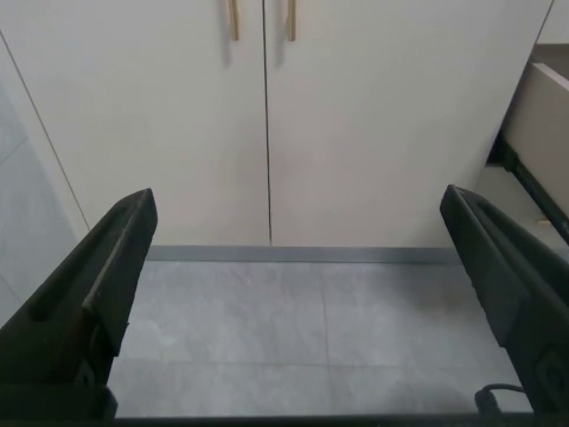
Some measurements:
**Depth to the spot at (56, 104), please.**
Somewhere near 670 mm.

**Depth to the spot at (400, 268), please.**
Somewhere near 1032 mm.

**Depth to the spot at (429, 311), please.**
Somewhere near 931 mm.

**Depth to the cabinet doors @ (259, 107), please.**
Somewhere near 685 mm.

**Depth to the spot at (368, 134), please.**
Somewhere near 725 mm.

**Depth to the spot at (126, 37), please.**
Somewhere near 598 mm.

